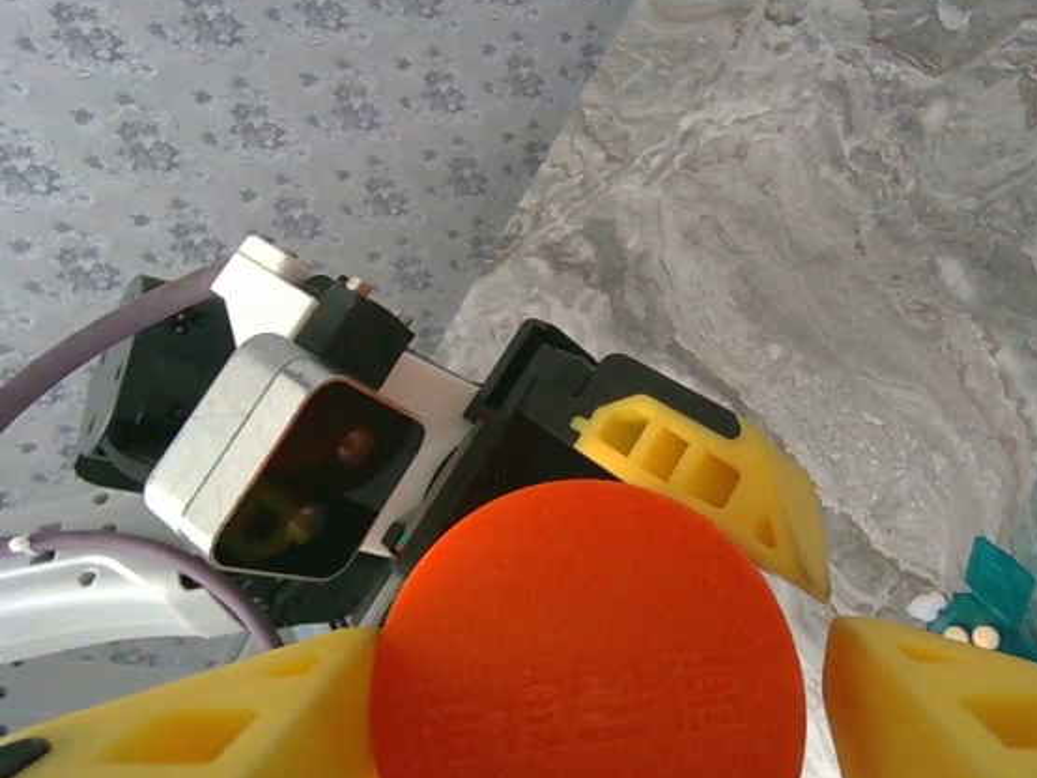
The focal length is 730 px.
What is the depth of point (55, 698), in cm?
67.9
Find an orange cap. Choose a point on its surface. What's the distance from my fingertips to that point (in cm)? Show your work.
Where the fingertips would meet: pixel (608, 657), depth: about 9.3 cm
Orange cap: pixel (587, 668), depth: about 8.0 cm
Forward = object depth - fingertip depth = 8.0 - 9.3 = -1.3 cm
Right of the fingertips: about -0.2 cm
Down from the fingertips: about -0.4 cm
Distance = sqrt(forward^2 + right^2 + down^2) = sqrt((-1.3)^2 + (-0.2)^2 + (-0.4)^2) = 1.4 cm
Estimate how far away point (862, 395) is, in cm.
41.8
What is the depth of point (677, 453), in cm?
16.6
